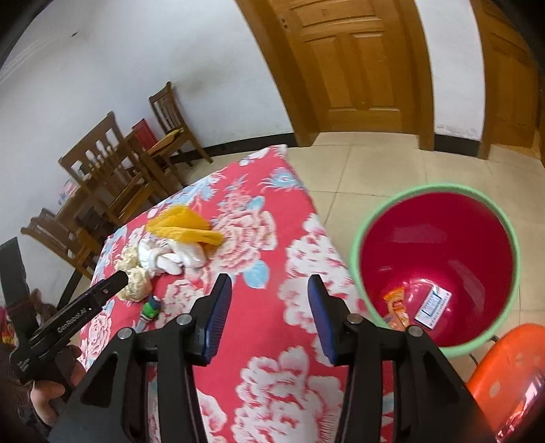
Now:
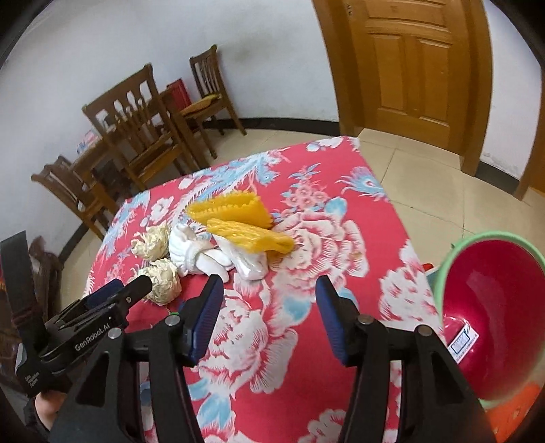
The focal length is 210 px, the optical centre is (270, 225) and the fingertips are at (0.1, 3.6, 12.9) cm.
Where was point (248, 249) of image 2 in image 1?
[186, 244]
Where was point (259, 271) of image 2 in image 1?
[197, 260]
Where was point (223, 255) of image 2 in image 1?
[176, 255]
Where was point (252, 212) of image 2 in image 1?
[185, 218]
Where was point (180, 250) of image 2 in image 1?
[145, 257]
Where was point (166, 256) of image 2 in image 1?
[138, 265]
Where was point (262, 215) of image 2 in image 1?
[196, 220]
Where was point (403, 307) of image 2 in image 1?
[308, 266]
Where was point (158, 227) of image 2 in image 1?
[132, 247]
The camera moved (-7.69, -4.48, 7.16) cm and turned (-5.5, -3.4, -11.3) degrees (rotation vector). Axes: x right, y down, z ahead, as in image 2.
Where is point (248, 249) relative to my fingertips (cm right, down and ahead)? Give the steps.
Same point in image 1: (186, 244)
Lens distortion: too large to triangulate
Estimated depth ~ 16.7 cm
Right of the camera = (x - centre x) * depth / focal length = (248 - 270) * 16.7 / 210 = -1.7 cm
Down from the camera = (y - centre y) * depth / focal length = (249 - 225) * 16.7 / 210 = 1.9 cm
From the fingertips = (right, down, depth) - fingertips = (-1.7, 1.9, 16.7) - (0.1, 3.6, 12.9) = (-1.8, -1.7, 3.8) cm
Between the fingers? no
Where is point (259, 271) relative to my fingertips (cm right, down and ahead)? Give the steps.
Same point in image 1: (197, 260)
Lens distortion: too large to triangulate
Estimated depth ~ 21.1 cm
Right of the camera = (x - centre x) * depth / focal length = (259 - 270) * 21.1 / 210 = -1.1 cm
Down from the camera = (y - centre y) * depth / focal length = (271 - 225) * 21.1 / 210 = 4.6 cm
From the fingertips = (right, down, depth) - fingertips = (-1.1, 4.6, 21.1) - (0.1, 3.6, 12.9) = (-1.2, 1.0, 8.2) cm
Between the fingers? no
